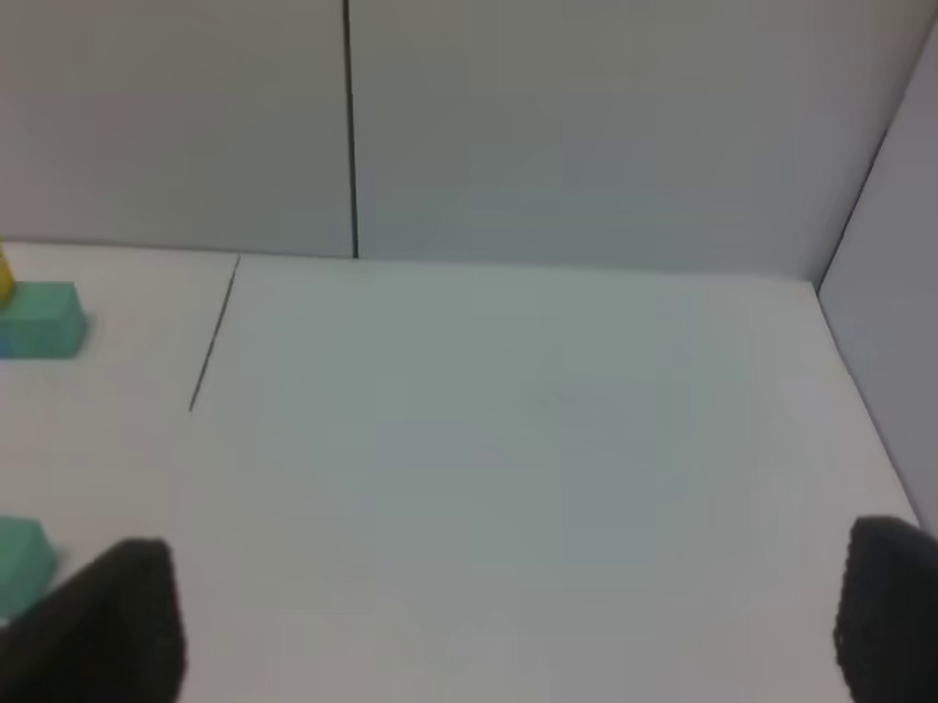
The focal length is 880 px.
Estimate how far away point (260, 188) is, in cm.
70.6
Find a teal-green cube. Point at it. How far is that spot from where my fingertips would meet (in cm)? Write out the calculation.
Where the fingertips would meet: pixel (500, 583), depth ≈ 12.0 cm
Teal-green cube: pixel (44, 322), depth ≈ 61.6 cm
Ahead = object depth - fingertip depth = 61.6 - 12.0 = 49.6 cm
Right of the fingertips ≈ -29.6 cm
Down from the fingertips ≈ -5.4 cm
Total distance = sqrt(ahead^2 + right^2 + down^2) = sqrt(49.6^2 + (-29.6)^2 + (-5.4)^2) = 58.0 cm
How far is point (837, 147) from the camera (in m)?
0.672
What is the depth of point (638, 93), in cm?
64.5
